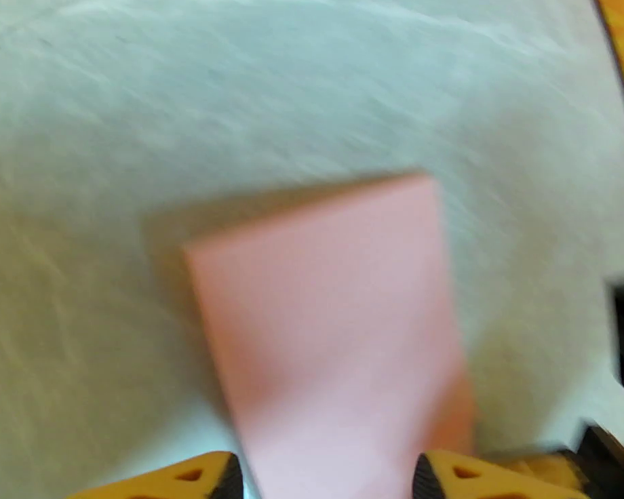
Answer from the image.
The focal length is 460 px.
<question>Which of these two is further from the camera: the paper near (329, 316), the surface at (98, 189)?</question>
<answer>The paper near (329, 316)</answer>
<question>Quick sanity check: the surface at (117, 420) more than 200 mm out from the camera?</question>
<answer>No</answer>
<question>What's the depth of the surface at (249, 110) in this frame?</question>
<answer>121 mm</answer>
